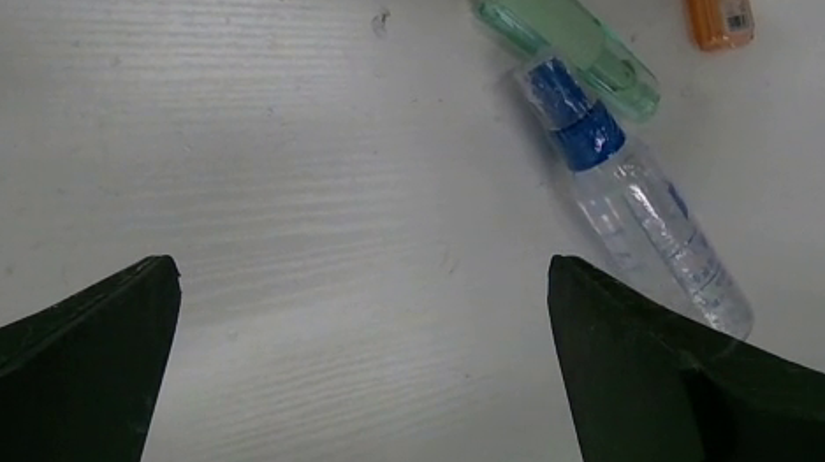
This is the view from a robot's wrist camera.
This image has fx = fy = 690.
To set a sponge in the opposite half of the image from the blue cap located at (588, 137), should the robot put it in the right or left half?
left
In top-left-origin pixel coordinates, would checking whether the y of the bottle located at (664, 255) exceeds the y of the blue cap located at (588, 137) return true?
yes
